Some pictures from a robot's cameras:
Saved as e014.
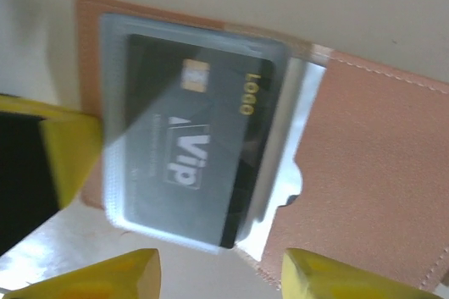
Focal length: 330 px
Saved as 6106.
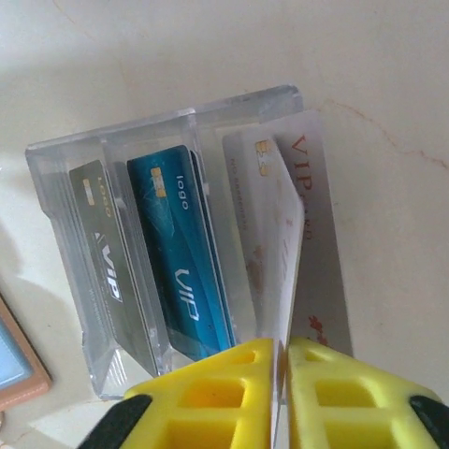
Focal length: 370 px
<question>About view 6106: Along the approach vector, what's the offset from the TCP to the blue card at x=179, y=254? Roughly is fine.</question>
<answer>4 cm.</answer>
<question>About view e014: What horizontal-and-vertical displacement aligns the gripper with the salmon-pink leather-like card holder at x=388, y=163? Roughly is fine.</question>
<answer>7 cm to the right / 0 cm up.</answer>
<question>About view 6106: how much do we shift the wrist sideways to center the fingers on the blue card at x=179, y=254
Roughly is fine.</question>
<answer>4 cm to the left.</answer>
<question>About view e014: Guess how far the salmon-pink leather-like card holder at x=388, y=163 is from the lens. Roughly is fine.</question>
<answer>14 cm.</answer>
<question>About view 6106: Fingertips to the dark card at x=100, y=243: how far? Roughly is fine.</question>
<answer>10 cm.</answer>
